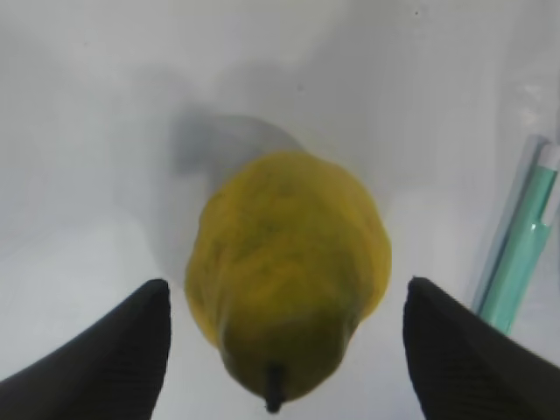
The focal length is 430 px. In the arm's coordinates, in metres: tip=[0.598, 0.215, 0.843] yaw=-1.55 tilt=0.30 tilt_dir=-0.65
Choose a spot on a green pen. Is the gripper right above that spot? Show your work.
Green pen: at (535, 214)
Spot straight below the gripper: (289, 322)
Offset right in the image ≈ 0.126 m
Offset up in the image ≈ 0.017 m
Image right, in the arm's axes = (cos(yaw), sin(yaw)) = (cos(-1.55), sin(-1.55)) = (0.021, -1.000)
Image up, in the arm's axes = (-sin(yaw), cos(yaw)) = (1.000, 0.021)
Move = offset right × image right + offset up × image up = 0.126 × (0.021, -1.000) + 0.017 × (1.000, 0.021) = (0.020, -0.126) m
Target = tip + move = (0.598, 0.215) + (0.020, -0.126) = (0.618, 0.089) m
Distance to move = √(0.020² + (-0.126)²) = 0.128 m
Lined up (within 0.02 m)? 0.128 ≥ 0.02, so no
